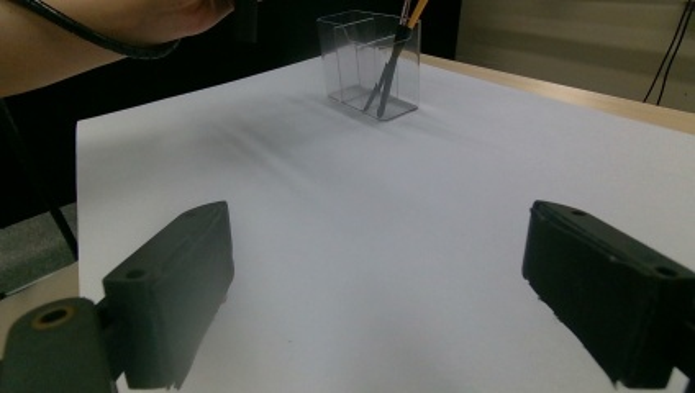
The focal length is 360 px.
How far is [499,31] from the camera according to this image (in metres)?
1.384

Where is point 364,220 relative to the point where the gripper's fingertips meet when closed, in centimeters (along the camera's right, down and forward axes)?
(0.5, 1.2, 16.4)

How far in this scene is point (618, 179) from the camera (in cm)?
28.4

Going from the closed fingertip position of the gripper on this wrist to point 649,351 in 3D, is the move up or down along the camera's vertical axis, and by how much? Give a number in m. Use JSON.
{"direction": "down", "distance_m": 0.022}

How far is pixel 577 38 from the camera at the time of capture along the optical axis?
121.7 cm

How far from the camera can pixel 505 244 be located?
0.786ft

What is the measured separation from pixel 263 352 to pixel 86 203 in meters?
0.260

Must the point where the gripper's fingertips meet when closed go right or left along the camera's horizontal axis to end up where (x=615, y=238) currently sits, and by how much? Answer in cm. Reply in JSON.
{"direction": "right", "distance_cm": 4.7}

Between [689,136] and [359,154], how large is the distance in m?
0.302

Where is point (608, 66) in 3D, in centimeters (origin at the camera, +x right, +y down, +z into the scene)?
(88.4, -43.8, 119.2)

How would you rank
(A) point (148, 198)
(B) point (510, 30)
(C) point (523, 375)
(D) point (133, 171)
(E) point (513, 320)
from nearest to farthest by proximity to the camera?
(C) point (523, 375) < (E) point (513, 320) < (A) point (148, 198) < (D) point (133, 171) < (B) point (510, 30)

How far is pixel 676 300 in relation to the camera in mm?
61

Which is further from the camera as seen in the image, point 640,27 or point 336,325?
point 640,27

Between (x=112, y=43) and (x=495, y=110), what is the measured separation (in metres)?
0.383

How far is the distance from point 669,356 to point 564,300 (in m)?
0.020

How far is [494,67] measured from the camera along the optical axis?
4.792 feet

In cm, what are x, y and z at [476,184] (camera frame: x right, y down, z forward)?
(10.8, -1.0, 29.8)

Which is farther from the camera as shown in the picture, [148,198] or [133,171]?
[133,171]

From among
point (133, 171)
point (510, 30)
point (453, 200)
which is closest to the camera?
point (453, 200)

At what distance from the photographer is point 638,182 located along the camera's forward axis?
0.911 ft

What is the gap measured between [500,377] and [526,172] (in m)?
0.189

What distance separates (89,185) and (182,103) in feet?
0.702

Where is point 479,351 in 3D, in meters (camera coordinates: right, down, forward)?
(0.068, 0.080, 0.182)

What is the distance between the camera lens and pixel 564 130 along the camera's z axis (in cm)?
35.6

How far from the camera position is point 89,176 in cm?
38.4

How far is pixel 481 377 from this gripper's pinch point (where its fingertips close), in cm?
11.6

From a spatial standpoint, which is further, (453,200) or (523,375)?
(453,200)
